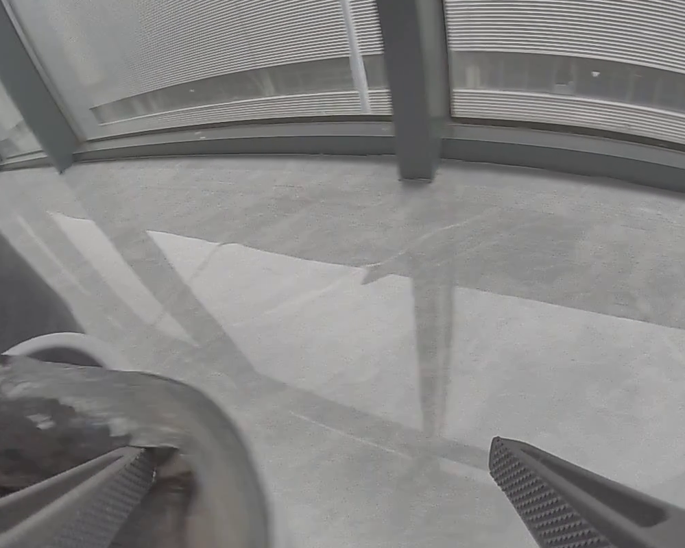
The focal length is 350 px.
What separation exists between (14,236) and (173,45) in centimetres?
86.6

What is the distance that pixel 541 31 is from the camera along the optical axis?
452mm

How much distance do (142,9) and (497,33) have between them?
0.836m

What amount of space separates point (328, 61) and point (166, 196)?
49.3 centimetres

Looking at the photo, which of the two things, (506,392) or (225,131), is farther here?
(225,131)

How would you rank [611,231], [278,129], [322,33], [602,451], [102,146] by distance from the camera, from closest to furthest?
[602,451] < [611,231] < [322,33] < [278,129] < [102,146]

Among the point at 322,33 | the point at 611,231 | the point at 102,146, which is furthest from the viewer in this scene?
the point at 102,146

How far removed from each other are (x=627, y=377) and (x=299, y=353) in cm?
38.0

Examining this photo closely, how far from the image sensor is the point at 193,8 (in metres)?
0.654

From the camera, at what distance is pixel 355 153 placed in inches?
28.28

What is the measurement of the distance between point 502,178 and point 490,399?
0.388m

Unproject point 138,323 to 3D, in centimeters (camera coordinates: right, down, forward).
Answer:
(-33.7, 8.4, 52.9)

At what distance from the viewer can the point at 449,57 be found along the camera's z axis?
0.547 m

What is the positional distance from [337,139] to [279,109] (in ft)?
0.657

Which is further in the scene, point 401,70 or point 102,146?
point 102,146

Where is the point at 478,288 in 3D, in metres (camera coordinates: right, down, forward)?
(0.174, 0.018, 0.442)

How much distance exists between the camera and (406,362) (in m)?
0.398

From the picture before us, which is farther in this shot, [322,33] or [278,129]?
[278,129]

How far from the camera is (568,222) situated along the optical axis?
18.82 inches

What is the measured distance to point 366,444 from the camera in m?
0.344

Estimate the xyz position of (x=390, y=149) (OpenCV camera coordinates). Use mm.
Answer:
(97, -245, 680)

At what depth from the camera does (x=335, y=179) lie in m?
0.679

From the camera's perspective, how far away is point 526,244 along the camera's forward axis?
0.472 metres
